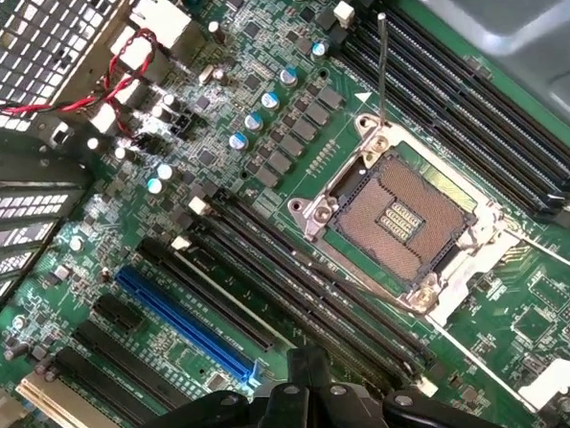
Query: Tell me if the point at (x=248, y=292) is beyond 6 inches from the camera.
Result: yes
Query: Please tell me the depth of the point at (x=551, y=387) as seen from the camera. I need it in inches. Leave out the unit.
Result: 6.1
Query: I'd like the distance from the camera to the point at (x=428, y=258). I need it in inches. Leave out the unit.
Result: 7.9
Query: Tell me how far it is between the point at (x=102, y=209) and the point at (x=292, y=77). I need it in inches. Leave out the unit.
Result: 4.9
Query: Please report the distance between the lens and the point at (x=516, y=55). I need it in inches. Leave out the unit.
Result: 7.1
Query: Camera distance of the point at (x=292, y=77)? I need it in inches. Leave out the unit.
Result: 7.4
